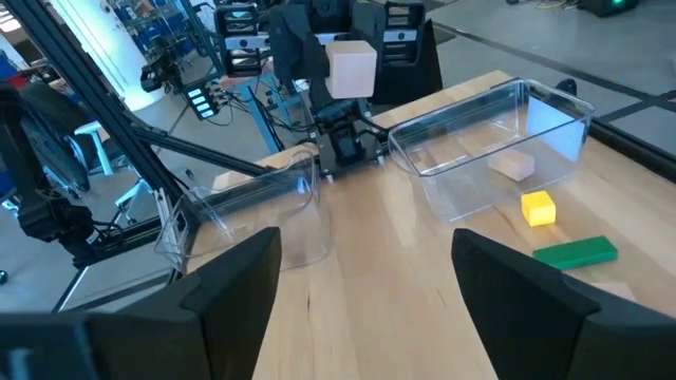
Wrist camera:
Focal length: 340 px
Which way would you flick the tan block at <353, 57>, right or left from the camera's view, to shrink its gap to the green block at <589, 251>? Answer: Right
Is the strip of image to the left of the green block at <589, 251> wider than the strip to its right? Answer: Yes
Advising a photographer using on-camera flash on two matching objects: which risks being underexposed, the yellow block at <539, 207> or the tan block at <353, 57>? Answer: The yellow block
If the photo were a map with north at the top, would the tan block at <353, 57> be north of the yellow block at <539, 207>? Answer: Yes
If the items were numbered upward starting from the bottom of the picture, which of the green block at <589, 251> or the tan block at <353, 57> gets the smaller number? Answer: The green block
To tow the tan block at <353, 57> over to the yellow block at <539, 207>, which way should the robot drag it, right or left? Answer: Right
